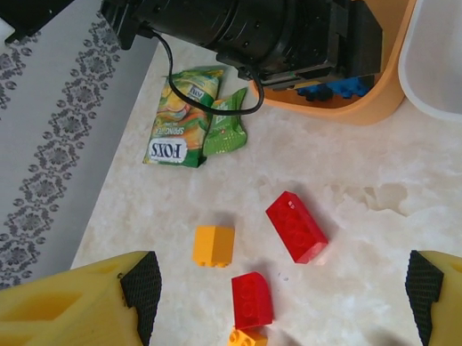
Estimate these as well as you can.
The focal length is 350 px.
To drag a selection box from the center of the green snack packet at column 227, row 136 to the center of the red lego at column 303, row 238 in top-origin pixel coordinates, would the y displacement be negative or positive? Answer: Positive
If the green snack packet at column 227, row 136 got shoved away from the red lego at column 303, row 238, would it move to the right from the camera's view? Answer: No
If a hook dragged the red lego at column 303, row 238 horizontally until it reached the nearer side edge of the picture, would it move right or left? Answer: Right
